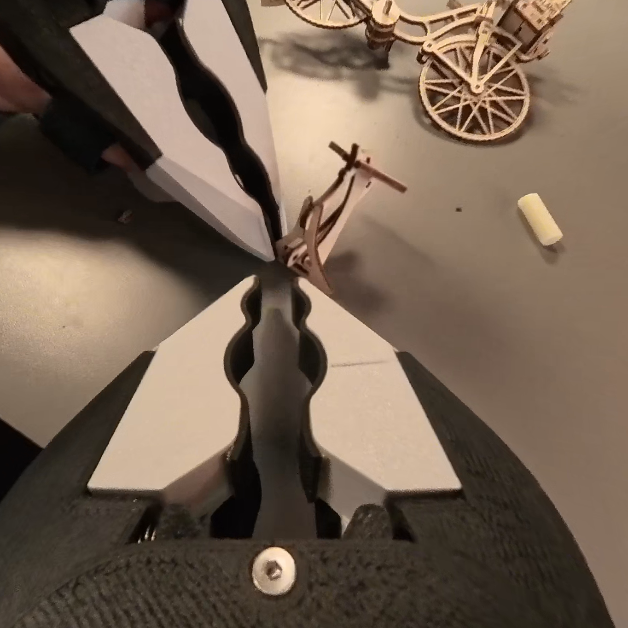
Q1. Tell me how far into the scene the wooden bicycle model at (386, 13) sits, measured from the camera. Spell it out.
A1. two hundred nineteen millimetres

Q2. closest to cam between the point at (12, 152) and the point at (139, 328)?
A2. the point at (139, 328)

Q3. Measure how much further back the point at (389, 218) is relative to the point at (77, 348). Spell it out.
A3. fifty-four millimetres

